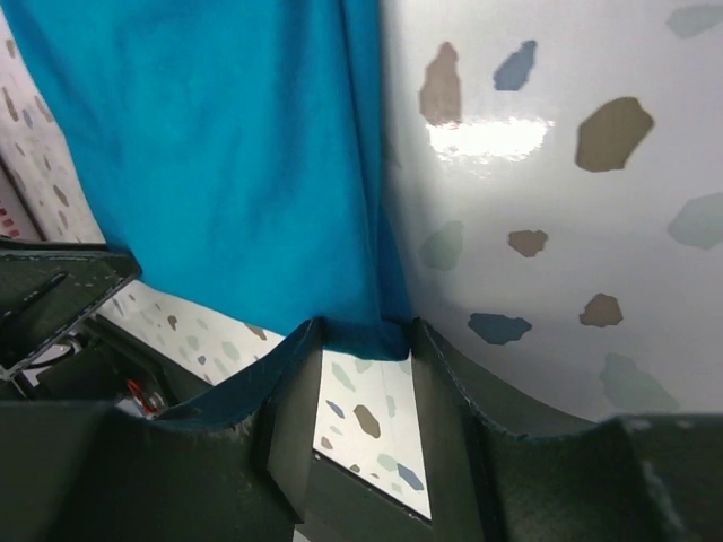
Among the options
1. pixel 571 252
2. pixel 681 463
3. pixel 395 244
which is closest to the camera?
pixel 681 463

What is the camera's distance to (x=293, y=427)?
10.1cm

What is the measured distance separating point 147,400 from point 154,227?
0.916ft

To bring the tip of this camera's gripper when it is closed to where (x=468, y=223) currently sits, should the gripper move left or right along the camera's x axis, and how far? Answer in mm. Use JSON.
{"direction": "right", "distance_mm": 28}

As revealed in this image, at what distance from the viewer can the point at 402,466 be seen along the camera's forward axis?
20.2 centimetres

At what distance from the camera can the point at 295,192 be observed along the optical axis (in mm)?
132

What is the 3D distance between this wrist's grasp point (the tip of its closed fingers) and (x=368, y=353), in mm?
9

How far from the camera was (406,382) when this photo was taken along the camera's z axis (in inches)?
6.71

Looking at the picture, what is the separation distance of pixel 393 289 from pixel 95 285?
180 millimetres

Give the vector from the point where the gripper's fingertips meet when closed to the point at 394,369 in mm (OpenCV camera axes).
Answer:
(11, 17, 22)

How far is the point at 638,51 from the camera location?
0.261ft

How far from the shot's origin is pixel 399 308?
144 millimetres

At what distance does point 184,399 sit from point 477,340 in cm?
31.0

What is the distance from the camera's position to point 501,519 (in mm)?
63

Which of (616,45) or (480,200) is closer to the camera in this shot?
(616,45)

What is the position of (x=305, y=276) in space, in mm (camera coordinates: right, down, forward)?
(-21, -1, 147)

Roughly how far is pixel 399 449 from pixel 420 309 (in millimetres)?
83

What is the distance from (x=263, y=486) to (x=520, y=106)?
0.092 meters

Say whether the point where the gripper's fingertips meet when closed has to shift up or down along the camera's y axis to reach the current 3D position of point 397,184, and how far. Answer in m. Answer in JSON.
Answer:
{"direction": "up", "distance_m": 0.045}

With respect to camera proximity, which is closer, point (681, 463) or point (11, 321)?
point (681, 463)

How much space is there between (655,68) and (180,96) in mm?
138

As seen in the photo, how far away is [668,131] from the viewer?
0.082 m

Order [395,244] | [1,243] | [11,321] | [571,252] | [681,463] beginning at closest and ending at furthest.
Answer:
1. [681,463]
2. [571,252]
3. [395,244]
4. [11,321]
5. [1,243]

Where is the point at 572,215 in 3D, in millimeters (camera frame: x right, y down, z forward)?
(46, -14, 101)

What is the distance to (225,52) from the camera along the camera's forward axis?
126 millimetres

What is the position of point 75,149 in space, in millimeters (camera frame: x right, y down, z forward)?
(-152, -66, 225)

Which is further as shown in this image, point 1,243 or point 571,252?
point 1,243
